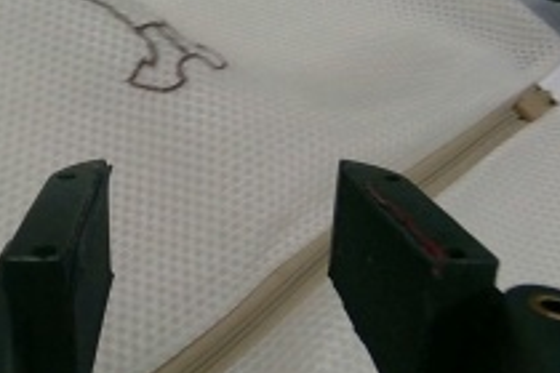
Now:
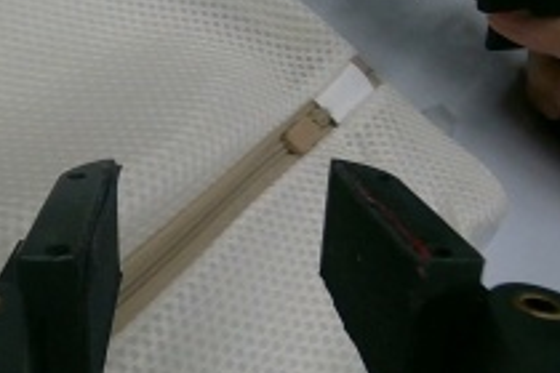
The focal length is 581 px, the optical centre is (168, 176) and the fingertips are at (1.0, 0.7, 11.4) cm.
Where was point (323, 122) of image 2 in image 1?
[546, 100]
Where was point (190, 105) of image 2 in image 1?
[437, 78]
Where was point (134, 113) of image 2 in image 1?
[395, 80]
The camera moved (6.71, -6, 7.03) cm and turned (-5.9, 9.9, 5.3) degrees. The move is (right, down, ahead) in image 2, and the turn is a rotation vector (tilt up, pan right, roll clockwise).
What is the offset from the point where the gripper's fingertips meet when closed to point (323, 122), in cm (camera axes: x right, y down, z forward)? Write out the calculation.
Match in image 1: (546, 100)
Lens distortion: small
With the camera's turn undone = (546, 100) rotated by (5.9, -9.9, -5.3) degrees = (412, 20)
Shift in y = 20 - 122 = -102 px
Pixels from centre = 20 - 176 = -156 px
Depth = (focal length * move down - pixels from centre * move ahead) / shift = (581 * (-6) - (-156) * 7.03) / (-102) = (-3486 - (-1096.68)) / (-102) = -2389.32 / (-102) = 23.4 cm
Right of the camera = (x - centre x) * depth / focal length = (323 - 168) * 23.4 / 581 = 6.2 cm
Down from the camera = (y - centre y) * depth / focal length = (122 - 176) * 23.4 / 581 = -2.2 cm
From the fingertips = (right, down, depth) - fingertips = (6.2, -2.2, 23.4) - (1.0, 0.7, 11.4) = (5.2, -2.9, 12.0) cm
Between the fingers? no
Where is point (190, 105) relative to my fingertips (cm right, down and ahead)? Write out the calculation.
Match in image 1: (437, 78)
Lens distortion: small
With the camera's turn undone = (437, 78) rotated by (5.9, -9.9, -5.3) degrees = (316, 4)
Shift in x = 316 - 190 = 126 px
Pixels from centre = 316 - 168 = 148 px
Depth = (focal length * move right - pixels from centre * move ahead) / shift = (581 * 6.71 - 148 * 7.03) / 126 = (3898.51 - 1040.44) / 126 = 2858.07 / 126 = 22.7 cm
Right of the camera = (x - centre x) * depth / focal length = (190 - 168) * 22.7 / 581 = 0.9 cm
Down from the camera = (y - centre y) * depth / focal length = (105 - 176) * 22.7 / 581 = -2.8 cm
From the fingertips = (right, down, depth) - fingertips = (0.9, -2.8, 22.7) - (1.0, 0.7, 11.4) = (-0.1, -3.5, 11.3) cm
Between the fingers? no
